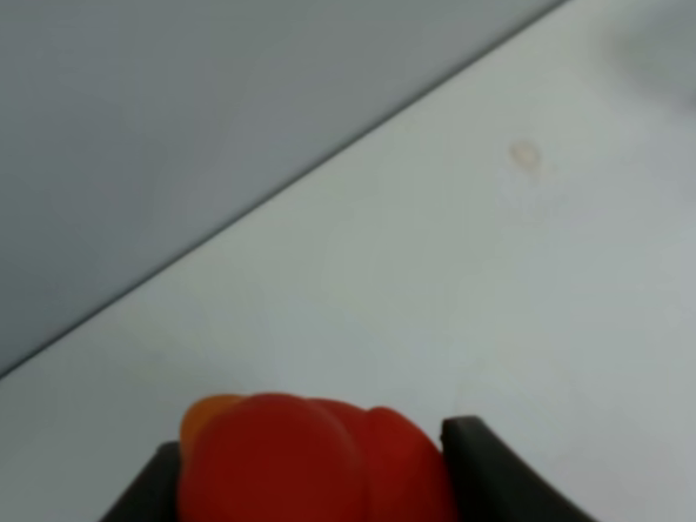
Q1. Is the gap between the camera and pixel (124, 366) smaller than 4 inches? Answer yes or no.
A1. no

Q2. Is distance camera to pixel (89, 333) smaller than 5 inches? Answer yes or no.
A2. no

Q3. Along the viewing direction, how far away is pixel (610, 493), in inches? Tell me briefly.
A3. Maybe 7.2 inches.

Q4. Taking depth into account, what's the distance between pixel (610, 493) and pixel (376, 363), in inches? Tell me briefly.
A4. Around 2.7 inches.

Q5. Depth reading at pixel (506, 68), in inches? Tell me briefly.
A5. About 8.9 inches.

Q6. distance between pixel (124, 366) and pixel (506, 68), in inches? Tell me briefly.
A6. Roughly 5.8 inches in a straight line.

Q7. how far pixel (510, 159) from pixel (270, 320)
[inches] Tell me briefly.
A7. Just about 3.4 inches.

Q8. What is the depth value of pixel (376, 363), in inches? Answer in a sentence.
A8. I'd estimate 7.9 inches.

